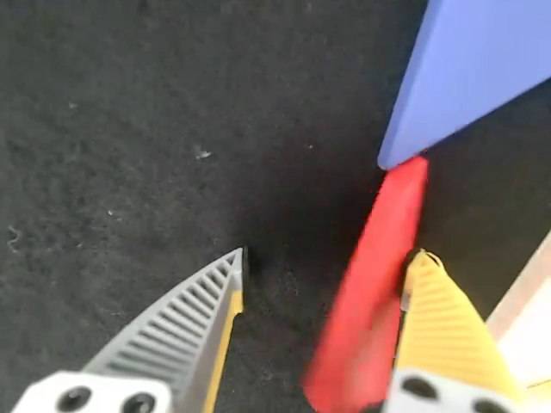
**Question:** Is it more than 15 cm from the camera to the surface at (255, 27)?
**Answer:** No.

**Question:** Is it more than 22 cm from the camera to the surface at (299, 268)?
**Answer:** No.

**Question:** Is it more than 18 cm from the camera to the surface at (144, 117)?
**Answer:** No.

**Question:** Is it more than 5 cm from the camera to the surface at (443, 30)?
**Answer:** Yes.

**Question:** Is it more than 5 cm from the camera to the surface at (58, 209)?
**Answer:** Yes.

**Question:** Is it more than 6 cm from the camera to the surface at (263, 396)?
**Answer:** Yes.

